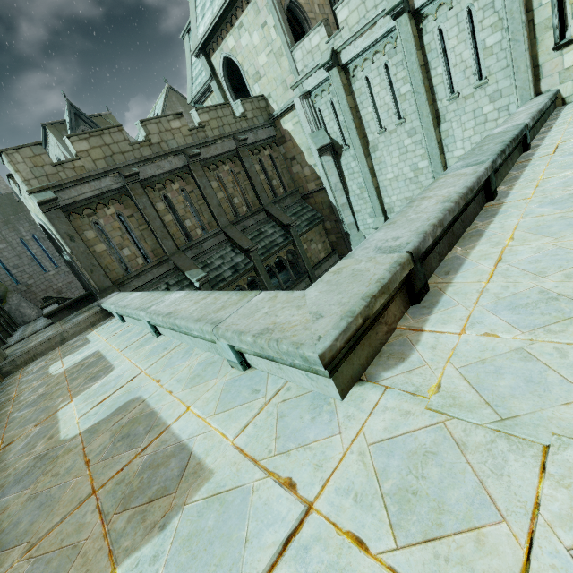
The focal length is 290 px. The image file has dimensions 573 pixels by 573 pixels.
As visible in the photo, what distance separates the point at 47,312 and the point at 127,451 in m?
14.1

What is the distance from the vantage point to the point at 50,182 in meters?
10.7

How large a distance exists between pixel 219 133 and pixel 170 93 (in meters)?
41.9

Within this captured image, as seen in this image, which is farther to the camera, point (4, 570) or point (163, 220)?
point (163, 220)

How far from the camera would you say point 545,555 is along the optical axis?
1.12m

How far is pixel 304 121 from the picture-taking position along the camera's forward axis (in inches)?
625

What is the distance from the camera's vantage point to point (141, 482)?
2410 millimetres

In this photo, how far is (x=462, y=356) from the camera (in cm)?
214

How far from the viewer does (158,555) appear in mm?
1765

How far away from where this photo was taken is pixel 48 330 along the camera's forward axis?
1178 cm

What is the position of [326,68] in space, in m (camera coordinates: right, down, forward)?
(1.88, -10.26, 13.48)

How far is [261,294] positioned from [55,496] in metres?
2.75

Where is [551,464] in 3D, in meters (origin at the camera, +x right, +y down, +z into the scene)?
(1.26, 0.85, 1.36)

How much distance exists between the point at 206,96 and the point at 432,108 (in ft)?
50.4

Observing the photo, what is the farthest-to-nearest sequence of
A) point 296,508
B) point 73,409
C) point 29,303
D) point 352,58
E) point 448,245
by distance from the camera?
point 29,303 > point 352,58 > point 73,409 > point 448,245 > point 296,508

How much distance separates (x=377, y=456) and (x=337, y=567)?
1.91ft

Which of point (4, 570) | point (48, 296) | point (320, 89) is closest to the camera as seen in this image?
point (4, 570)

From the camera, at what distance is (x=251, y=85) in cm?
1731

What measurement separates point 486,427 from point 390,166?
15150 millimetres

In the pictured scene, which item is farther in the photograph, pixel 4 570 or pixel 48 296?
pixel 48 296

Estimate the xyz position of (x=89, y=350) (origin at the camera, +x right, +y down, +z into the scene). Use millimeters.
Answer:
(-4893, 1587, 7102)

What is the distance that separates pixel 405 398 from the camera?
2041 millimetres

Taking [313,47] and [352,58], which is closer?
[352,58]
